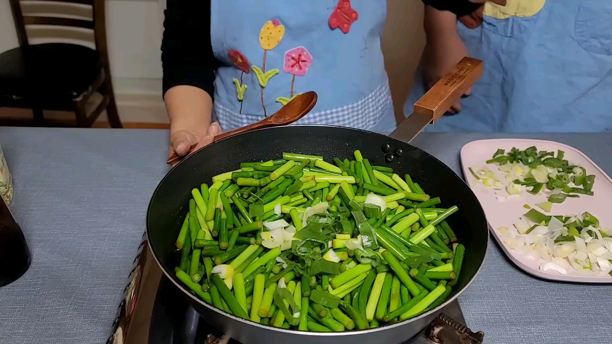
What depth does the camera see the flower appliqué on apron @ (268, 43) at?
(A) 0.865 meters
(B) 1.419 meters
A
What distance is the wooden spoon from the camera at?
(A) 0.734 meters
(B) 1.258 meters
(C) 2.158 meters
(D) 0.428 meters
A
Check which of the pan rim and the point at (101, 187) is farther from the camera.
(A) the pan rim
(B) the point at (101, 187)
B
